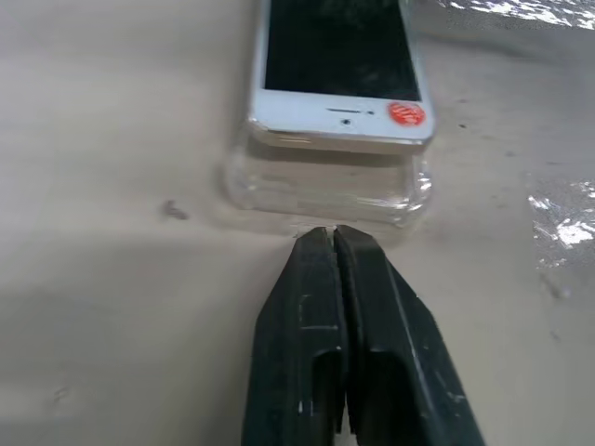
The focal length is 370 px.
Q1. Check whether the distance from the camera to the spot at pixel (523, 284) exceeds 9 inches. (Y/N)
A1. N.

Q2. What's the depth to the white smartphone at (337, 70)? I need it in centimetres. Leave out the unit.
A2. 11.9

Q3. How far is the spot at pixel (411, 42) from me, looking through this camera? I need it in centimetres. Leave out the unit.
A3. 13.2

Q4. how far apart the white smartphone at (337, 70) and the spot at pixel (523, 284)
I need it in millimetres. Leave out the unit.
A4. 86

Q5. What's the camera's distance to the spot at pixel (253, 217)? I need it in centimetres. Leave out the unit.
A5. 10.6

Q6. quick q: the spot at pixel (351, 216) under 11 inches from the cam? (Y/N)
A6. Y.

